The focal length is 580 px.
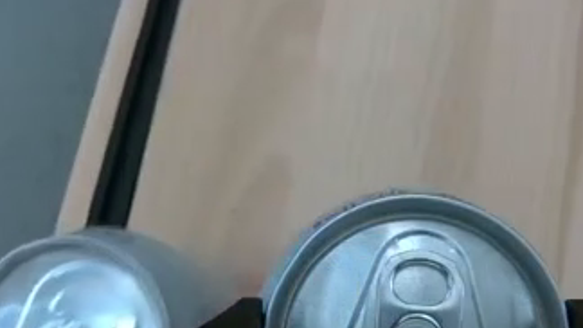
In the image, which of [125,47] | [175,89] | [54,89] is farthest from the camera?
[54,89]

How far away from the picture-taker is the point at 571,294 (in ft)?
0.915

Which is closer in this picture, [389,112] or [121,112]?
[389,112]

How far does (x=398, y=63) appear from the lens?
285mm

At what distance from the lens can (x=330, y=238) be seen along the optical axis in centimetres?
10.9

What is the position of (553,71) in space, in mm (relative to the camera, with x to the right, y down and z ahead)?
(126, -45, 273)

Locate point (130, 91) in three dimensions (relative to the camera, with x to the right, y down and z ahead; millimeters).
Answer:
(-83, -37, 323)

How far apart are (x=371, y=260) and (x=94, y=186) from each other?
236 mm

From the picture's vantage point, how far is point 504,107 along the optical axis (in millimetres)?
271

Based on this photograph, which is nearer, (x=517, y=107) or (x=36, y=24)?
(x=517, y=107)

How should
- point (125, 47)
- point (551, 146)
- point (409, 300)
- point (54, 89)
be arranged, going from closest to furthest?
point (409, 300), point (551, 146), point (125, 47), point (54, 89)

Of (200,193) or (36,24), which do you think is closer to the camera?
(200,193)

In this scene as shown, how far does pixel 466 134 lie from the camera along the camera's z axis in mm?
269

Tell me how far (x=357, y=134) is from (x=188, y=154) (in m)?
0.081

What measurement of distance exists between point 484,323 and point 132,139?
0.780 ft

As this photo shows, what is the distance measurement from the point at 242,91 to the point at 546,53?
0.149 m

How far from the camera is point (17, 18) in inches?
54.43

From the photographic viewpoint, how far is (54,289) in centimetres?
14.9

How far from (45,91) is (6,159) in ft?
0.540

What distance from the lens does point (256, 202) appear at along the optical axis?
273 mm

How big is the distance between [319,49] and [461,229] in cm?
20.2

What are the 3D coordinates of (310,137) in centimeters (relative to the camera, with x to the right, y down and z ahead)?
(1.0, -1.2, 28.0)

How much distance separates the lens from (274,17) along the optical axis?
30.3 centimetres
